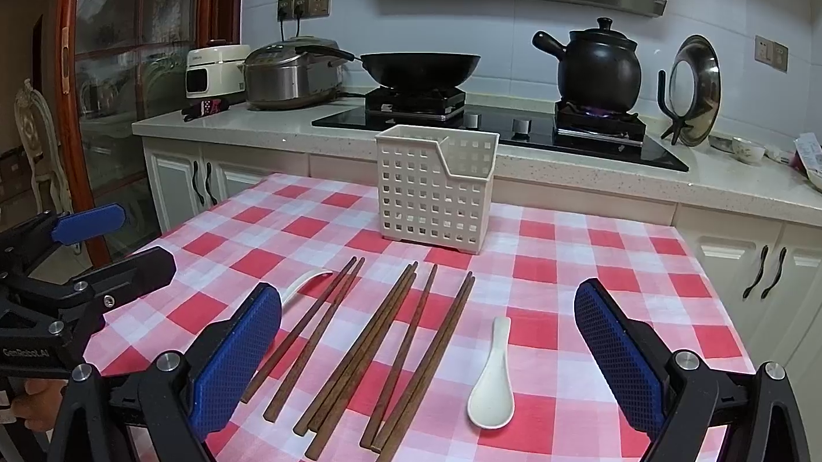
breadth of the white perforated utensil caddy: 146 mm
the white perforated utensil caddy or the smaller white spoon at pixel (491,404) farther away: The white perforated utensil caddy
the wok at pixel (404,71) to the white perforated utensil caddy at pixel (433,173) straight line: 448 mm
